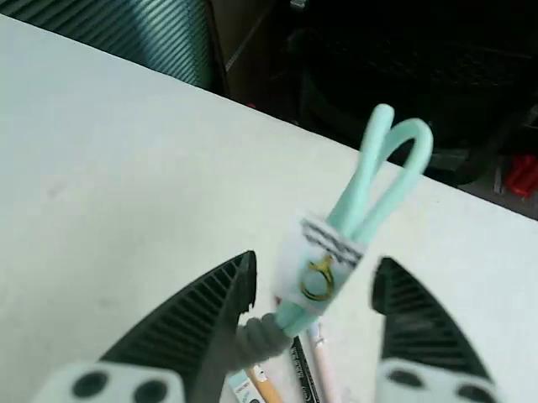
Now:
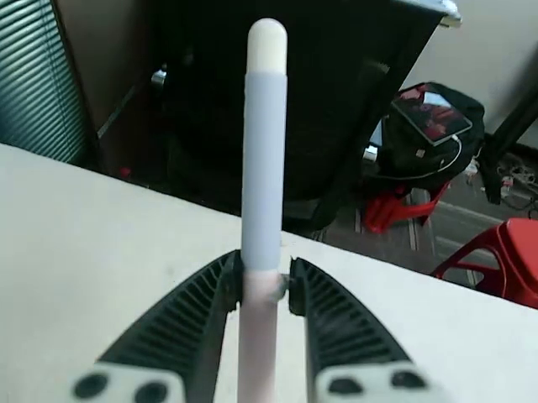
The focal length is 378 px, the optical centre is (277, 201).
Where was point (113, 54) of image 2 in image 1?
out of view
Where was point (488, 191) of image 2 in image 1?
out of view
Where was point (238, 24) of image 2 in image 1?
out of view
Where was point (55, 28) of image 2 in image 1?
out of view
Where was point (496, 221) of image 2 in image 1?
out of view
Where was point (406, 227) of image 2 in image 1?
out of view
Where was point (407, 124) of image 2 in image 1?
out of view
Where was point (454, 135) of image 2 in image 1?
out of view
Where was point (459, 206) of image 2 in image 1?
out of view
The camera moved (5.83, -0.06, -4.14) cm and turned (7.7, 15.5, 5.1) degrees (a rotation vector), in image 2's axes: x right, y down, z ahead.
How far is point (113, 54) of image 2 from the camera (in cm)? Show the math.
In image 1: out of view, so can't triangulate
Depth by eye ≈ 118.7 cm
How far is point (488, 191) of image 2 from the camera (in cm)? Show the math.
In image 1: out of view, so can't triangulate
Depth by eye ≈ 204.3 cm
